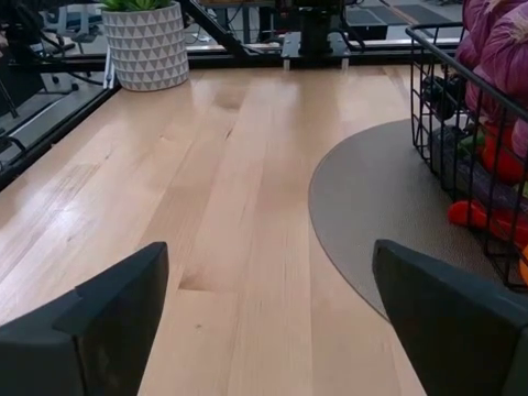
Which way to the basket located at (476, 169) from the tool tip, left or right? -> Right
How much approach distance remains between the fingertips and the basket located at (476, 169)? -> 6.4 in
